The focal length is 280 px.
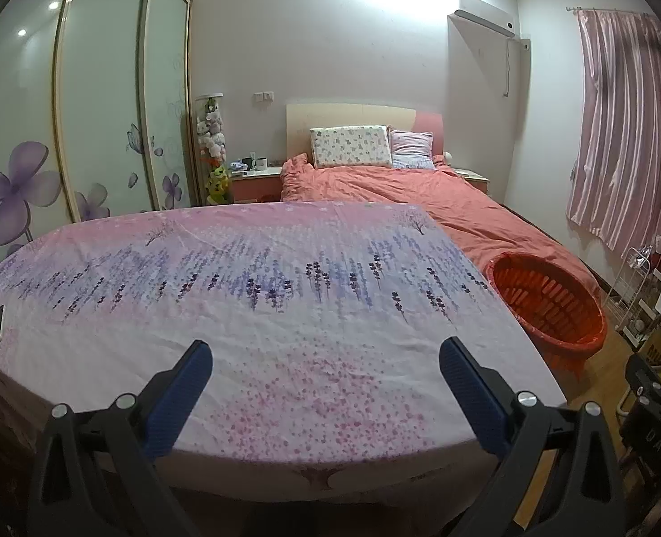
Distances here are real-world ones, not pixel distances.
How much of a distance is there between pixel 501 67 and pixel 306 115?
2336 millimetres

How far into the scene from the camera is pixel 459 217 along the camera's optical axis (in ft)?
4.500

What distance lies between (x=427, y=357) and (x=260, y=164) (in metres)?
2.328

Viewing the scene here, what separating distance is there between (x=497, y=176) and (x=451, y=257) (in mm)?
3101

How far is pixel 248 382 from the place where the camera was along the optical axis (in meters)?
0.241

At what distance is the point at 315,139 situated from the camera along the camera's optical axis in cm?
210.6

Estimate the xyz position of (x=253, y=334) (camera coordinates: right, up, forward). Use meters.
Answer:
(-0.087, -0.074, 0.298)

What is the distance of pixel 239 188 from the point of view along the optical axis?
2139 mm

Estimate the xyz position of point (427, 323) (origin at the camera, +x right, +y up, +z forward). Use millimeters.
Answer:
(118, -67, 317)

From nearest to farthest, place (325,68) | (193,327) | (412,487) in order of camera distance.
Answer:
1. (412,487)
2. (193,327)
3. (325,68)

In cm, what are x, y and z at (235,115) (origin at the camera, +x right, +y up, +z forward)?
(-84.4, 136.4, 209.0)

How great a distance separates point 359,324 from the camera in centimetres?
31.6

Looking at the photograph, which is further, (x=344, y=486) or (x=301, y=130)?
(x=301, y=130)

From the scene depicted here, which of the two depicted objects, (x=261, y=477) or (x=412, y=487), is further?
(x=412, y=487)

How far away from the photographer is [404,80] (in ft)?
6.916

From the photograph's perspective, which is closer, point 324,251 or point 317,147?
point 324,251

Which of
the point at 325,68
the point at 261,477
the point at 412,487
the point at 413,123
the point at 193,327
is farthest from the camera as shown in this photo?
the point at 413,123

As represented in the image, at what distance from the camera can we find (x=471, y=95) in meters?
2.214

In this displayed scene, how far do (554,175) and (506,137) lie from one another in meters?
0.760

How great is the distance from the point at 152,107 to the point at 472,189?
2.398 m

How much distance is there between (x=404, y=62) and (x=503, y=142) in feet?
4.886

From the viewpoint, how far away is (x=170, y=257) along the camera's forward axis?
436 mm

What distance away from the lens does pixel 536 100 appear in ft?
6.565
